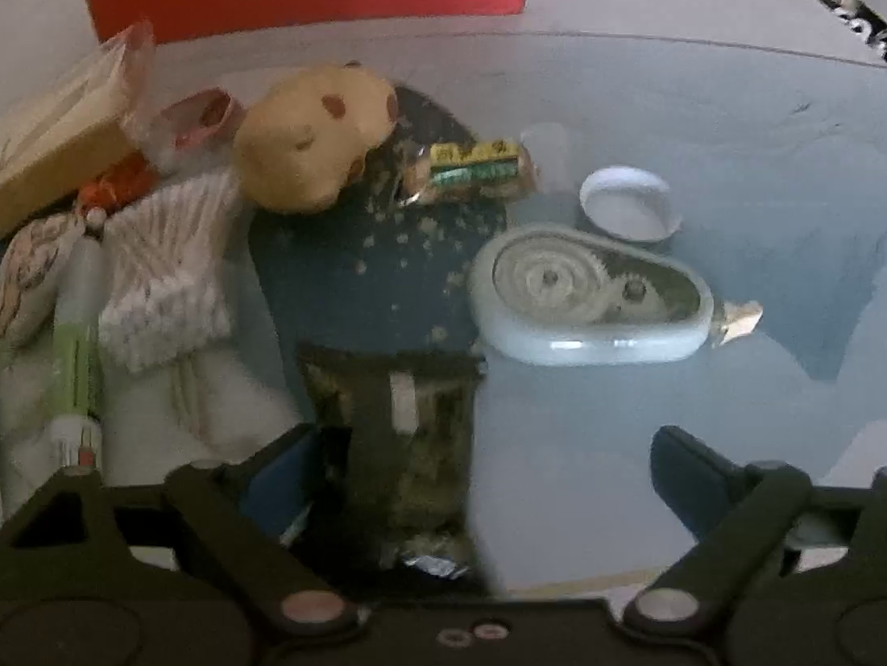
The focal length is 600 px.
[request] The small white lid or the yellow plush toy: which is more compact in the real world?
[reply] the small white lid
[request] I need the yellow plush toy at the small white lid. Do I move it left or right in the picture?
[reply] right
